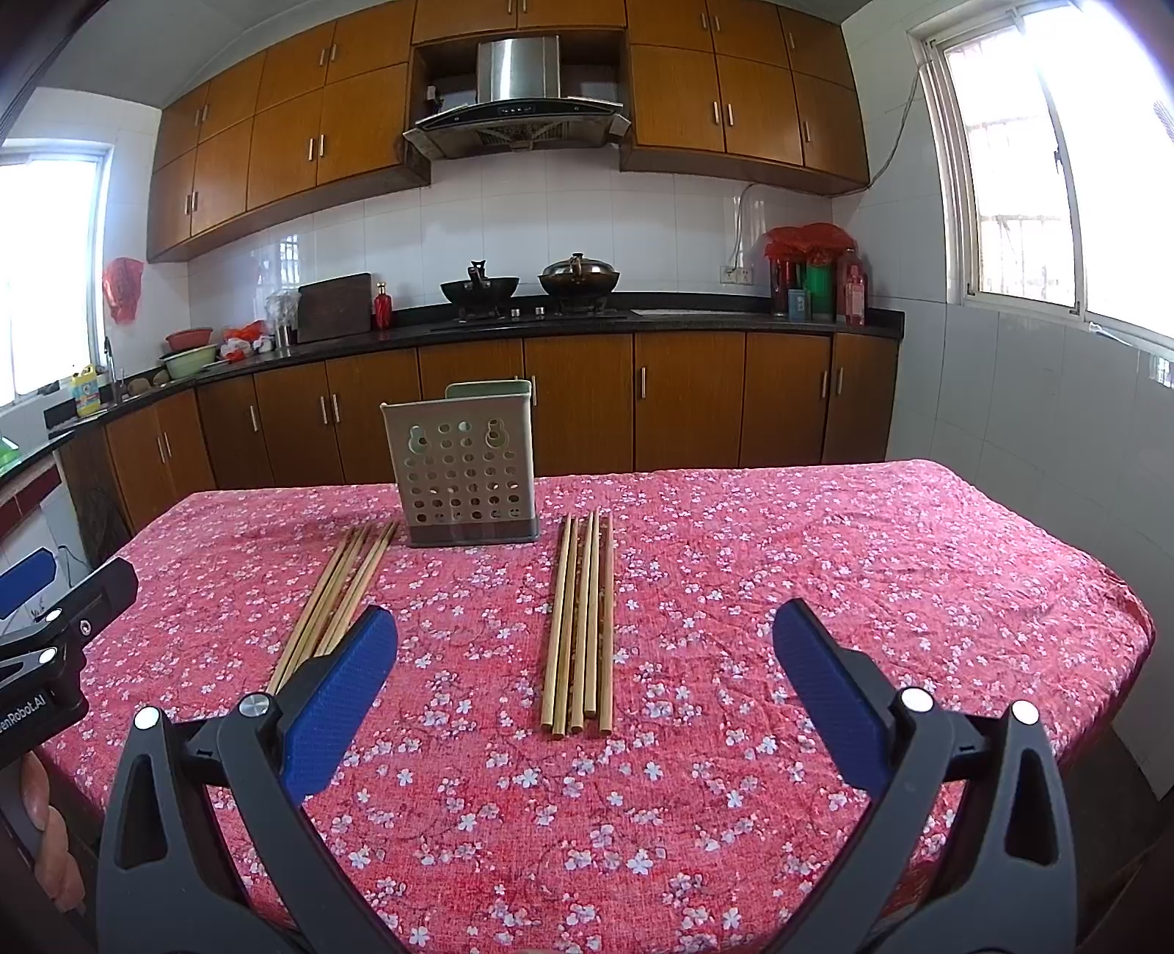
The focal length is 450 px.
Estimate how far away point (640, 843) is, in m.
0.155
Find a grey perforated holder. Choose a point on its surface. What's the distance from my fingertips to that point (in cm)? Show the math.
Where the fingertips would meet: at (589, 602), depth: about 12.9 cm
Grey perforated holder: at (462, 452), depth: about 37.6 cm
Forward = object depth - fingertip depth = 37.6 - 12.9 = 24.7 cm
Right of the fingertips: about -10.6 cm
Down from the fingertips: about -5.7 cm
Total distance = sqrt(forward^2 + right^2 + down^2) = sqrt(24.7^2 + (-10.6)^2 + (-5.7)^2) = 27.5 cm
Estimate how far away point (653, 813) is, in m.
0.171
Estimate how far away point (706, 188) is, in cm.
176.0
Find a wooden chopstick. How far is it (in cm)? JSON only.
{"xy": [560, 574], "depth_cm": 35.6}
